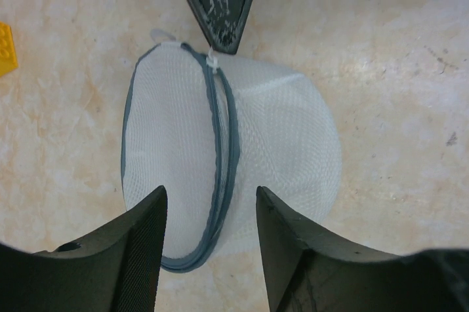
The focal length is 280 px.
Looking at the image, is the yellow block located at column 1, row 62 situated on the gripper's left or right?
left
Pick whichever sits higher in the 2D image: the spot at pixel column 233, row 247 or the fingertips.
the fingertips
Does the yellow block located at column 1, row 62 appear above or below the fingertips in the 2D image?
above
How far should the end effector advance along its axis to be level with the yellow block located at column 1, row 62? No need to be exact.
25 cm
